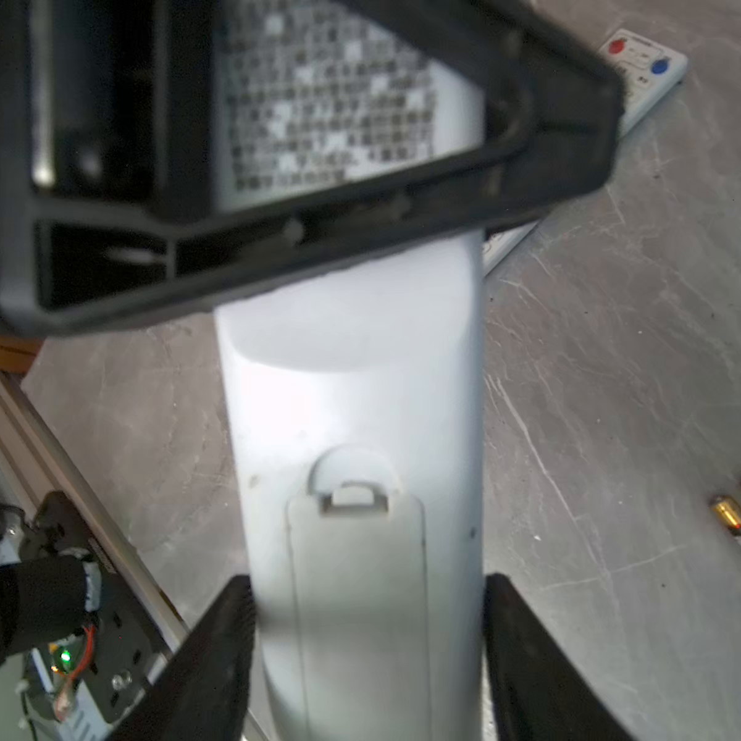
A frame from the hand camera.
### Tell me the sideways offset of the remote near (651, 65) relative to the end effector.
16.8 centimetres right to line up with the remote near (651, 65).

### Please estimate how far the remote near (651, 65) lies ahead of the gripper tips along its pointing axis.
Close to 23.2 centimetres.

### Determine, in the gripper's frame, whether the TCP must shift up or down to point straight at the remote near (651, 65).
In the tool frame, pointing straight at the remote near (651, 65) requires the gripper to move up.

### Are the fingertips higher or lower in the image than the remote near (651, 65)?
In the image, the fingertips appear lower than the remote near (651, 65).

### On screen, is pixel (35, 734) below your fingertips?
Yes.

